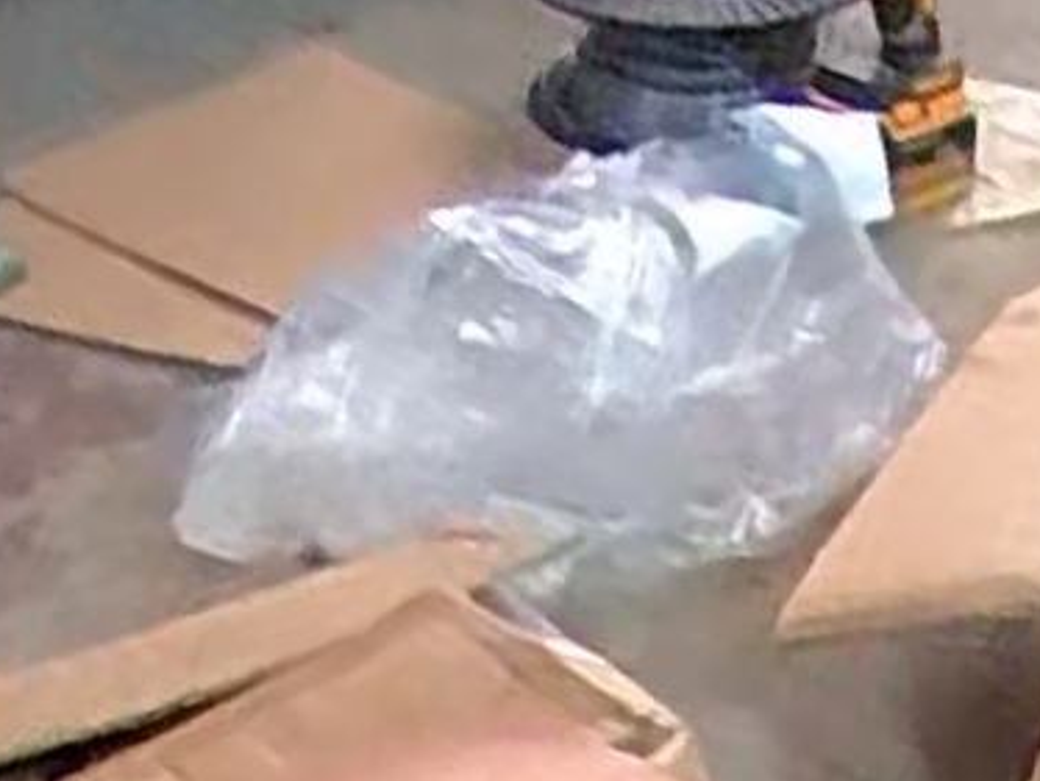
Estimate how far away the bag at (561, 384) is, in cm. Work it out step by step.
Edges: (172, 524), (940, 337)
Physical size ≈ 36.6 cm
Size in pixels = sqrt((940 - 172)^2 + (524 - 337)^2) = 790 px
Focal length ≈ 2210 px
Depth = focal length * physical size / size in pixels = 2210 * 36.6 / 790 = 102.4 cm
